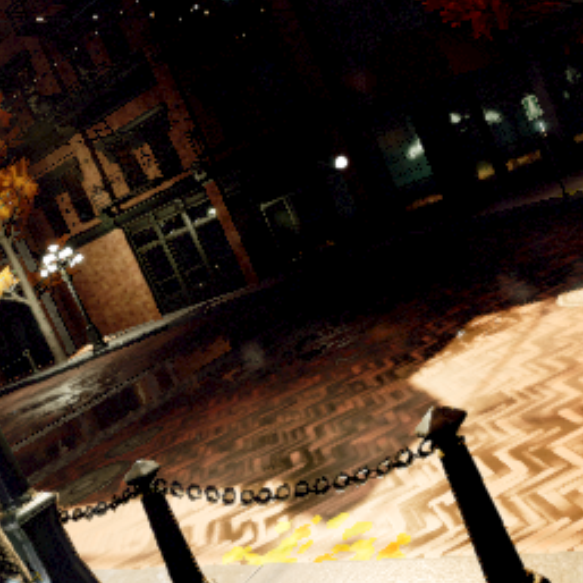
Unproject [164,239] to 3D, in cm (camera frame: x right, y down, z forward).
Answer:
(-411, -183, 2517)

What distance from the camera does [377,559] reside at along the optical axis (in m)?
3.99

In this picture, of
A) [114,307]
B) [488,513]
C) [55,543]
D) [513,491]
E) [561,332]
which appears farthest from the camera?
[114,307]

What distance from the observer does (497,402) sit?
5342mm

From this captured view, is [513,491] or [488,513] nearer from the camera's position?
[488,513]

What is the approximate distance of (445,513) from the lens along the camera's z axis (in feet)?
13.5

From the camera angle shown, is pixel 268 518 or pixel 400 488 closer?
pixel 400 488

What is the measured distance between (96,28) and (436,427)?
24.0 meters

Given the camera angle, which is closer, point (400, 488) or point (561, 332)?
point (400, 488)

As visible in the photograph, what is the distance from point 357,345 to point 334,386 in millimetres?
1508

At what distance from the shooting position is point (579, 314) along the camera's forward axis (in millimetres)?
6456

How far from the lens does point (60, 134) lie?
26809mm

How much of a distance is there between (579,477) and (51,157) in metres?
26.4

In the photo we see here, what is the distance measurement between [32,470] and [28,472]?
0.06 m

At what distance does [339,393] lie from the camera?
7.54 meters

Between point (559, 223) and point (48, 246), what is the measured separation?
65.4 feet

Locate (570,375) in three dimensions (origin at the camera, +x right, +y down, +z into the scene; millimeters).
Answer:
(2079, 615, 5185)

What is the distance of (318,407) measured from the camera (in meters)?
7.39

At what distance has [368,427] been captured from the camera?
6.13 meters

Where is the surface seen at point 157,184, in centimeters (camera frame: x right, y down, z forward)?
(-421, -355, 2430)

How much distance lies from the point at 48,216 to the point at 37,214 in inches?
20.7

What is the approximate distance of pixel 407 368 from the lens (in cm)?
729

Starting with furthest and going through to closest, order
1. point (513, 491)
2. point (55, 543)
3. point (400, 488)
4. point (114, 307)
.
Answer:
point (114, 307) → point (400, 488) → point (55, 543) → point (513, 491)
